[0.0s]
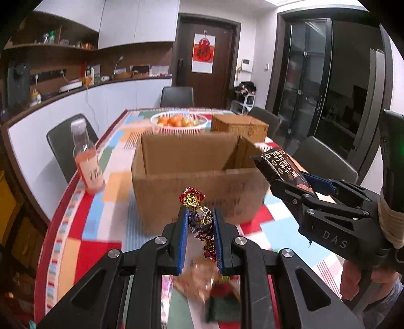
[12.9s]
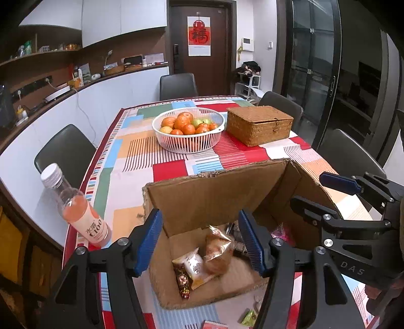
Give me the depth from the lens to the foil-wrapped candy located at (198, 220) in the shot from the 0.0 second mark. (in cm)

About 11.6 centimetres.

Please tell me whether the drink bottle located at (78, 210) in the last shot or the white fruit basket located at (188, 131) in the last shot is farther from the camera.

The white fruit basket.

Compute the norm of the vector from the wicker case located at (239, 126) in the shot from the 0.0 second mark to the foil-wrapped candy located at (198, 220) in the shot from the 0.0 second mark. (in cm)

About 58.3 centimetres.

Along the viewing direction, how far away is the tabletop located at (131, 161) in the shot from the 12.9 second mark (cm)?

About 47.2 centimetres.

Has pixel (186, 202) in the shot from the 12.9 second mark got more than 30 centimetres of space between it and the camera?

No.

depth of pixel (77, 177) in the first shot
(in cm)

About 38.7 centimetres.

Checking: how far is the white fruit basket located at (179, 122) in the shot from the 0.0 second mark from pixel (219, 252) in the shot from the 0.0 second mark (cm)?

About 58.8 centimetres.

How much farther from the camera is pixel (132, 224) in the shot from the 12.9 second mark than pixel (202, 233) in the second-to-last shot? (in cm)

19.0 centimetres.

